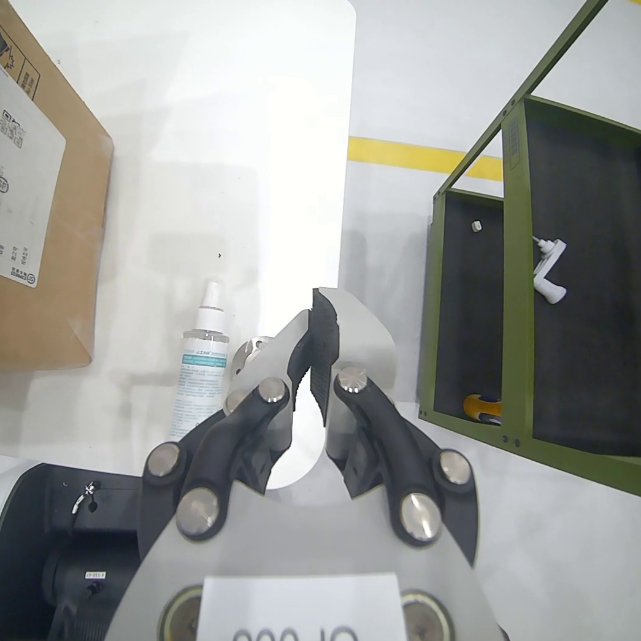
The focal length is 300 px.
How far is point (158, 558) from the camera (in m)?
0.051
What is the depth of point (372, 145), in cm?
100.8
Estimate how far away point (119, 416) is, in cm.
25.6
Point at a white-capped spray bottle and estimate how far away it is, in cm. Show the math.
Location: (205, 344)
Edges: (181, 359), (226, 365)
Size in the image = √((226 - 181)² + (365 - 359)²) = 45 px
True size ≈ 3.5 cm
Depth = focal length × true size / size in the image = 300 × 3.5 / 45 = 23.3 cm
